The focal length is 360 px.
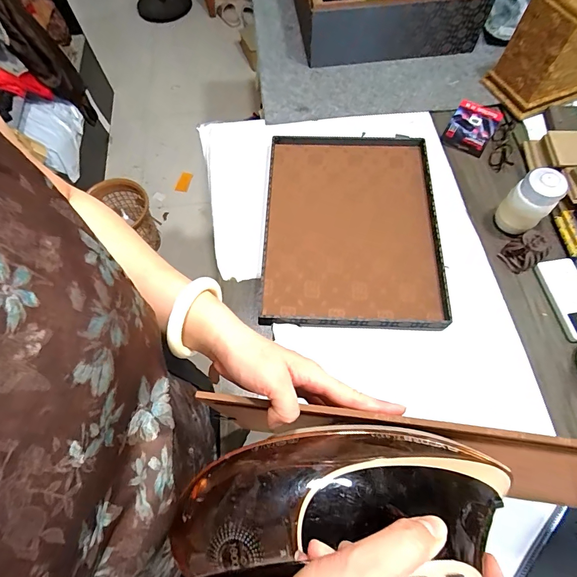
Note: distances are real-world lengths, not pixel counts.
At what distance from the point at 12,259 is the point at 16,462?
3.50 inches

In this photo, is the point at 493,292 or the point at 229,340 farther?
the point at 493,292

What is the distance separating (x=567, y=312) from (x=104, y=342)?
0.781 m

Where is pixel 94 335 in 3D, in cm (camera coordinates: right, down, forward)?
(-10.2, 2.5, 18.8)

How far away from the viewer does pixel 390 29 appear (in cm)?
88.9

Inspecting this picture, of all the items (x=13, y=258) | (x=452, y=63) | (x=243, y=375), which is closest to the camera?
(x=13, y=258)

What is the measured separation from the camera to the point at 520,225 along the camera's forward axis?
0.727 m

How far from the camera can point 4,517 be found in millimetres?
140

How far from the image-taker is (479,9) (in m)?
0.901

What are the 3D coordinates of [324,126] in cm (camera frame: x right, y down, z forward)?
(8.6, -38.8, 86.4)

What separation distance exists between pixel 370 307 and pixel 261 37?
0.873 m

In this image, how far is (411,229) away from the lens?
74.2 centimetres

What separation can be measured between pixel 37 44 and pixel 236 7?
1.586 m

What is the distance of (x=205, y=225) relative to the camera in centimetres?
172.8

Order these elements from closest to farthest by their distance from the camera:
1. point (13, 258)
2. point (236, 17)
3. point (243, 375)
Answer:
point (13, 258), point (243, 375), point (236, 17)

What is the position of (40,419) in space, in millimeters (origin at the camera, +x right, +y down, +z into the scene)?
(-113, 60, 164)

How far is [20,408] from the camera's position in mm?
157

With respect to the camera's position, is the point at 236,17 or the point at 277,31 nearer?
the point at 277,31

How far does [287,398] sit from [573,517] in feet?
2.307

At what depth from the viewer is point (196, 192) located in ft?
5.734

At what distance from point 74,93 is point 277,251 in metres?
1.213

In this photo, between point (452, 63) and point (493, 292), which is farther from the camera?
point (452, 63)

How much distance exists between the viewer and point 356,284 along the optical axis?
69.7 cm
